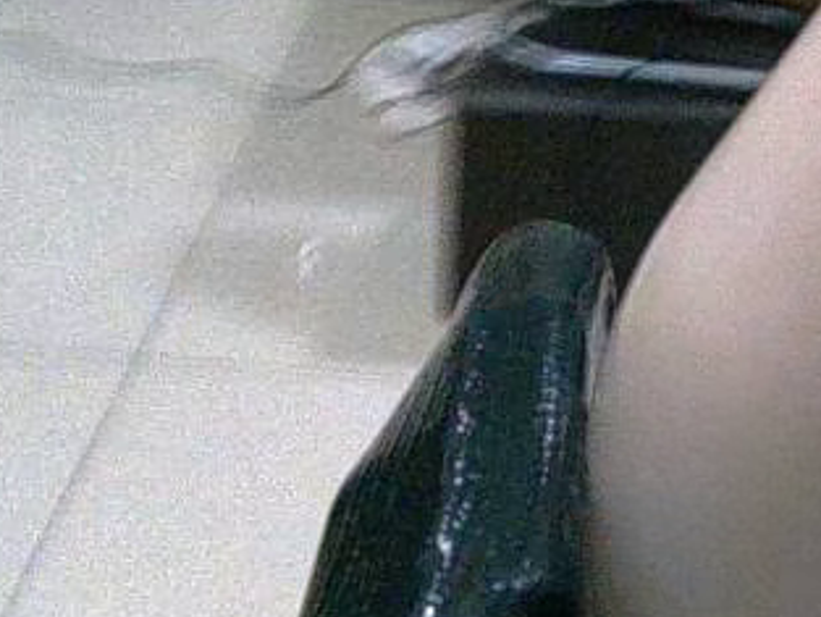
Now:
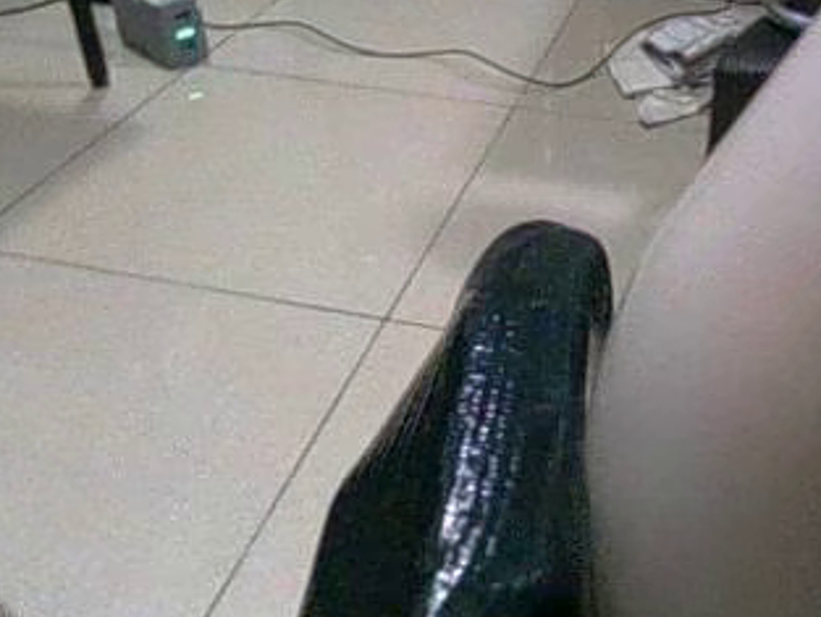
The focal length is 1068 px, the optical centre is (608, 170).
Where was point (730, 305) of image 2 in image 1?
moved
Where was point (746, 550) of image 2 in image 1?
moved
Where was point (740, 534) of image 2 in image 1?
moved
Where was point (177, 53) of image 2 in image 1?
out of view
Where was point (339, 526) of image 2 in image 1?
on the gripper
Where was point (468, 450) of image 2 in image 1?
on the gripper
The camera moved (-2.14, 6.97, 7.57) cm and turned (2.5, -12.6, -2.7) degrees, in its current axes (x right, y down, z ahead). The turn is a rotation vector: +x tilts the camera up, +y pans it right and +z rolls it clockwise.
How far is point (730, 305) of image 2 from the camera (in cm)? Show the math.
Same point in image 1: it moved, so can't triangulate
Estimated depth ≈ 5.9 cm
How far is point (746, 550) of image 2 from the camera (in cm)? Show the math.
Same point in image 1: it moved, so can't triangulate
Estimated depth ≈ 6.0 cm
